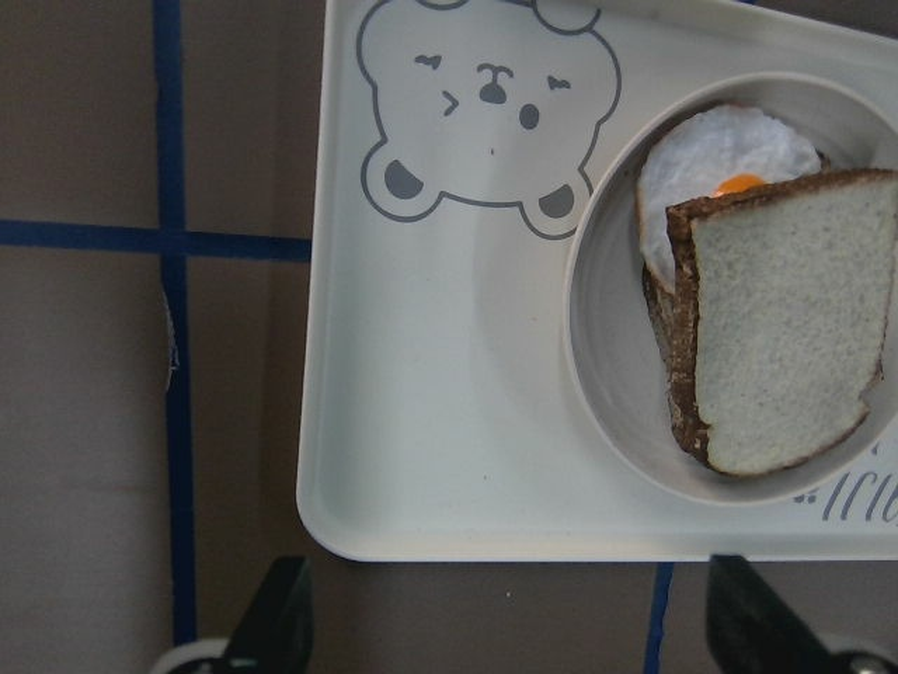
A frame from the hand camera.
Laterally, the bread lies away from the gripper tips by 0.121 m to the right.
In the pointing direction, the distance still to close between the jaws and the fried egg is 0.136 m.
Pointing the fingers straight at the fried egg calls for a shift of 0.107 m to the right and 0.126 m up.
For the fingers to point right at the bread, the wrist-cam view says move up.
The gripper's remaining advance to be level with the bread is 0.122 m.
